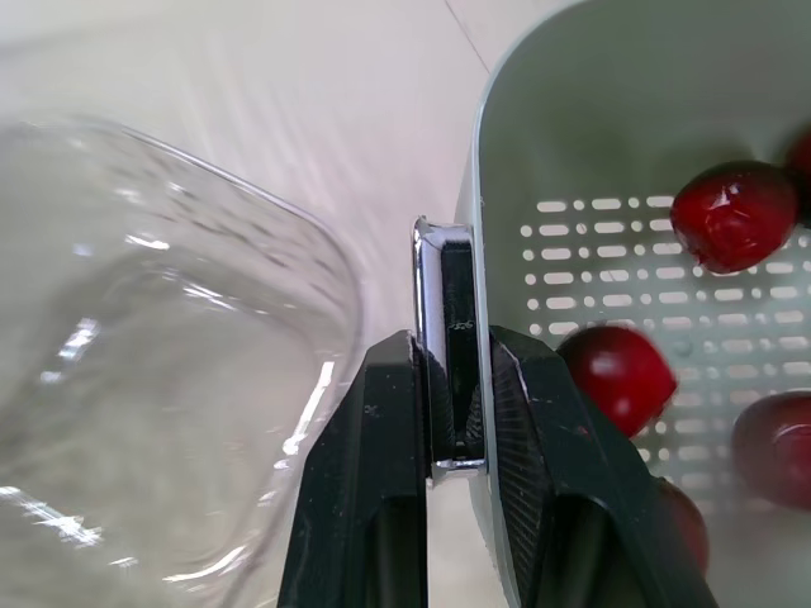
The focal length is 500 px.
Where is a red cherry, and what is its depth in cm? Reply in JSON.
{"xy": [617, 367], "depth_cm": 12.8}
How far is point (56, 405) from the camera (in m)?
0.207
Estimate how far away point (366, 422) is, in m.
0.066
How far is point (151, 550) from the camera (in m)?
0.193
